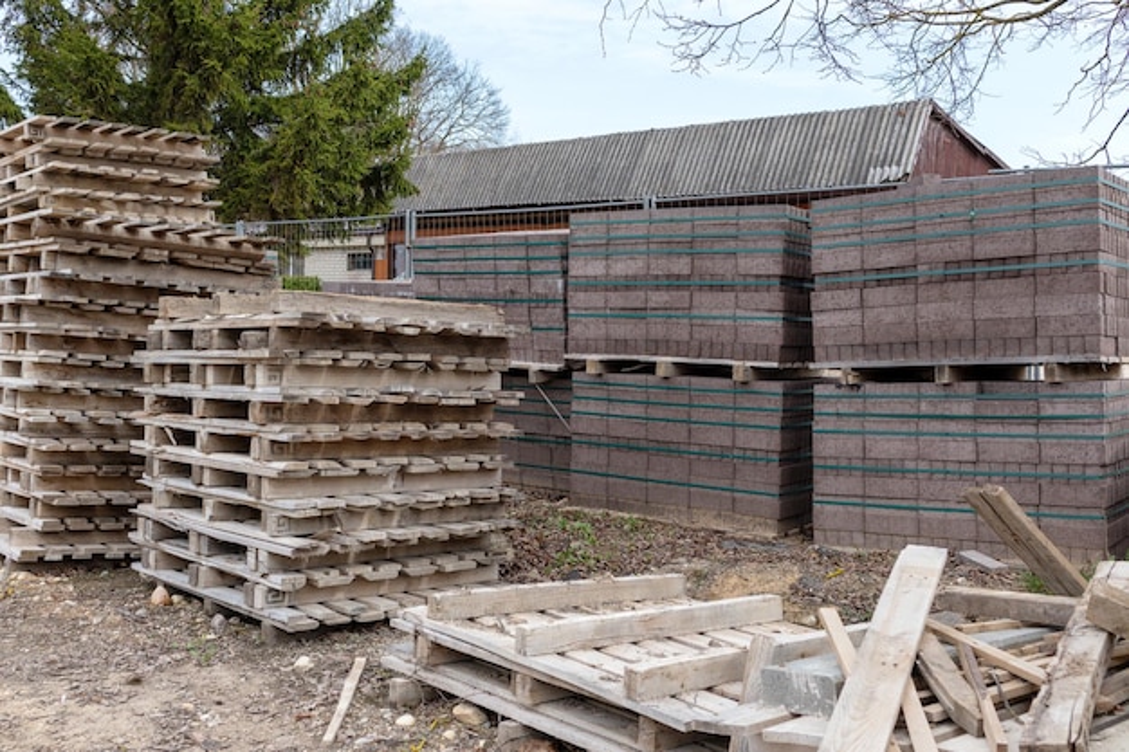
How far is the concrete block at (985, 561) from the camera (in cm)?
816.8
